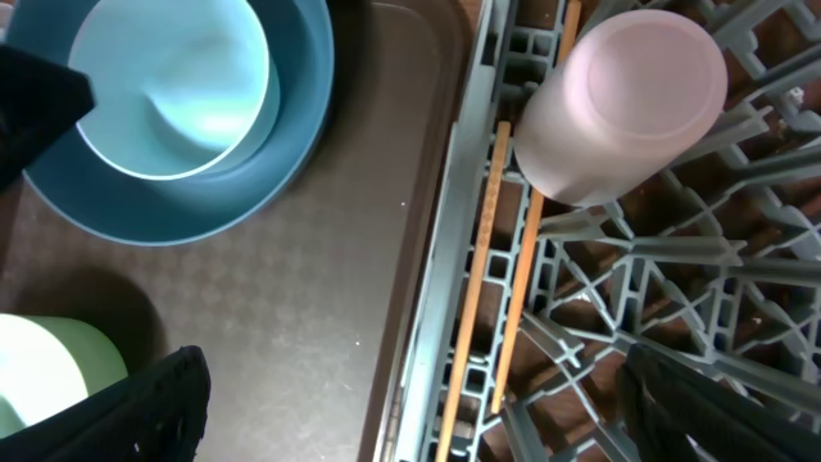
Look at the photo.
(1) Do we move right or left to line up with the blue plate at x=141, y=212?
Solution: Left
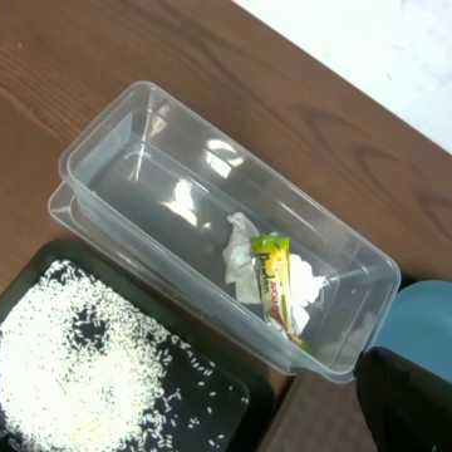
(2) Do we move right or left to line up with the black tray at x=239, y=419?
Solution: Right
